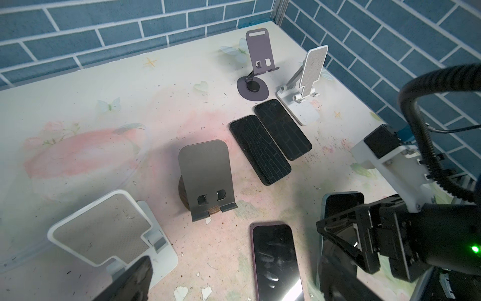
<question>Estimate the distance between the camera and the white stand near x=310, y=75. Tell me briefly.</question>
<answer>It's 0.374 meters away.</answer>
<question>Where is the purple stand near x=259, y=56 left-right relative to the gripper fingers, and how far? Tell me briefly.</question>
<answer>It comes to 0.052 meters to the right.</answer>
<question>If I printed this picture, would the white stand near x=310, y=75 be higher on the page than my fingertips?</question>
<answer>Yes.</answer>
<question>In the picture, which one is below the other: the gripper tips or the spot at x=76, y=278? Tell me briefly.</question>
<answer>In the picture, the spot at x=76, y=278 is below the gripper tips.</answer>
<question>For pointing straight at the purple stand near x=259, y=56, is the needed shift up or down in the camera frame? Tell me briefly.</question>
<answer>That's a move up.</answer>
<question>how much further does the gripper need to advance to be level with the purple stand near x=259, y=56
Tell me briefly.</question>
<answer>About 0.352 meters, forward only.</answer>
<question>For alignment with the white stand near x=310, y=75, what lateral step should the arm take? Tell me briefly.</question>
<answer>Estimate: 0.169 meters to the right.</answer>
